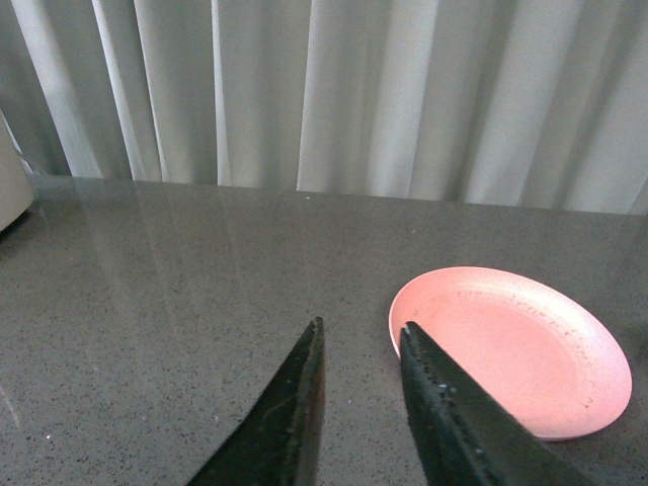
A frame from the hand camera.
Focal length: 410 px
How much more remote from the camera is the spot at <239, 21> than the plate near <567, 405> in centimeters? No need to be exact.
I'd say 23 cm.
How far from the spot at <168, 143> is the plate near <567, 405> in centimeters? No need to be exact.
About 70 cm apart.
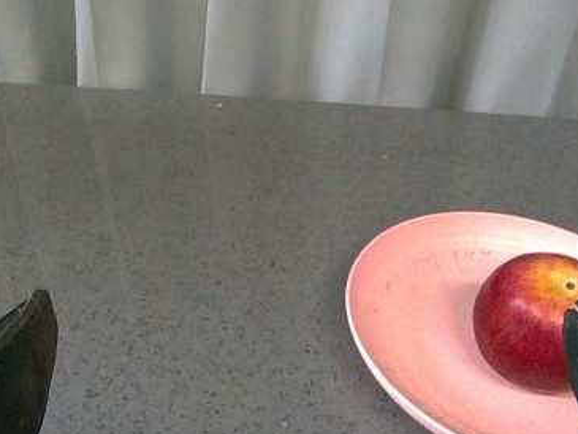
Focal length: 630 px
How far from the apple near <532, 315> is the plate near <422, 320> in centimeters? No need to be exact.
About 9 cm apart.
